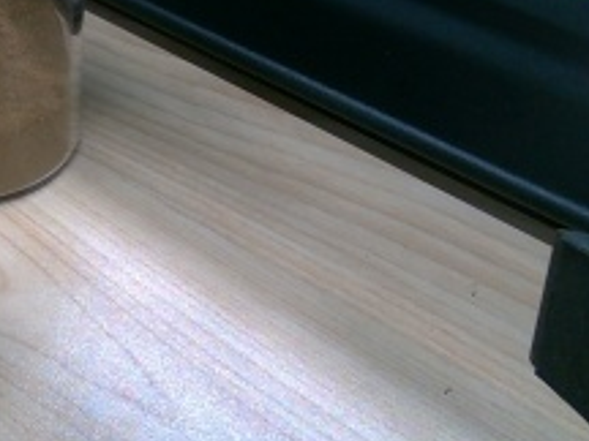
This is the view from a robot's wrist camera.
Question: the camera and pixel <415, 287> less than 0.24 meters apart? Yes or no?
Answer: yes

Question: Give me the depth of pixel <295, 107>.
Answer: approximately 0.169 meters

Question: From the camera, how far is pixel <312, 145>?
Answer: approximately 0.160 meters

